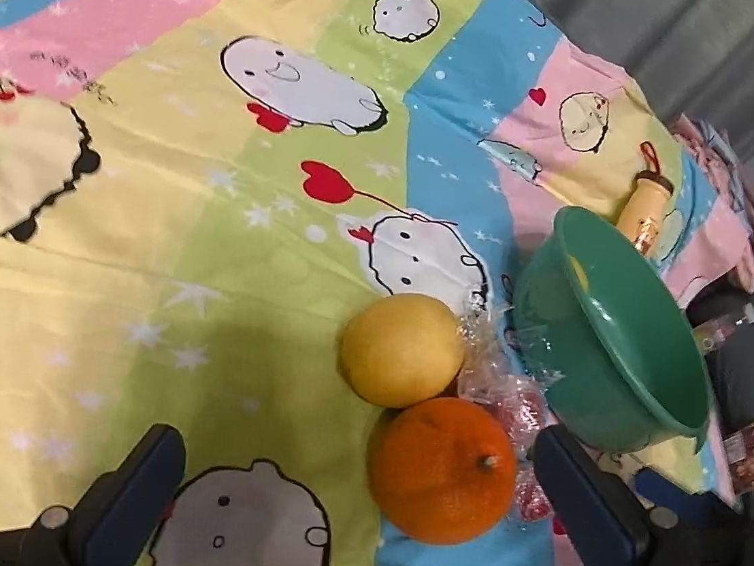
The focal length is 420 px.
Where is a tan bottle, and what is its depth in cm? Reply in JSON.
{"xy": [646, 208], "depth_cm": 49.1}
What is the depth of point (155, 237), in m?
0.183
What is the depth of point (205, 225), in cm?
20.3
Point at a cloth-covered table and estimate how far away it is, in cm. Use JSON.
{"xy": [91, 307], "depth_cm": 15.0}
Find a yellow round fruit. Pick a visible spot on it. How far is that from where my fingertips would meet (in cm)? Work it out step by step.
Where the fingertips would meet: at (363, 417), depth ≈ 13.1 cm
Yellow round fruit: at (401, 349), depth ≈ 17.3 cm
Forward = object depth - fingertip depth = 17.3 - 13.1 = 4.2 cm
Right of the fingertips ≈ 1.6 cm
Down from the fingertips ≈ -1.8 cm
Distance = √(forward² + right² + down²) = √(4.2² + 1.6² + (-1.8)²) = 4.8 cm
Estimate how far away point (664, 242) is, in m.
0.590
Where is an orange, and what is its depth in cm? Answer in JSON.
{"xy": [441, 472], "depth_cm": 14.9}
